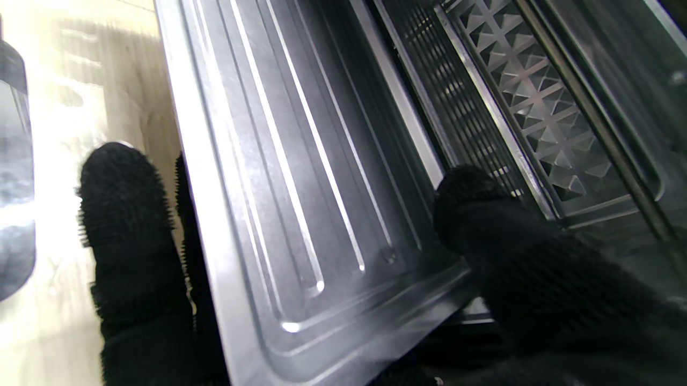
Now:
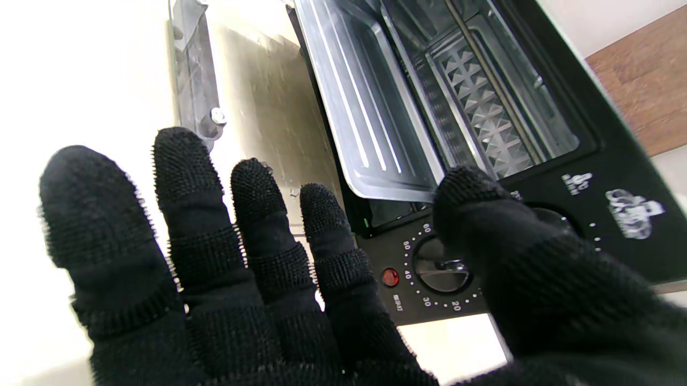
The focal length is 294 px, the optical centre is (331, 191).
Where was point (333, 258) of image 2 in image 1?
moved
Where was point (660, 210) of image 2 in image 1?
out of view
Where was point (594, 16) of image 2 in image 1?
out of view
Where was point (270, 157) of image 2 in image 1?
hidden
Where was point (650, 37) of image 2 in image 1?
out of view
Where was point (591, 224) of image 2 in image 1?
out of view
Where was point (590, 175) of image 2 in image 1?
out of view
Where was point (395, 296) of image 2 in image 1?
out of view
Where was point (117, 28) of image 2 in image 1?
out of view
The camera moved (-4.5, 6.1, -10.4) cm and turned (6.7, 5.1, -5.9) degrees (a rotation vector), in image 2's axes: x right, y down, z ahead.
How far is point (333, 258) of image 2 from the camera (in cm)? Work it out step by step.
Same point in image 1: it moved, so can't triangulate
Estimated depth: about 10.4 cm
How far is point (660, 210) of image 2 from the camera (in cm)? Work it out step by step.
Same point in image 1: out of view, so can't triangulate
Estimated depth: about 13.0 cm
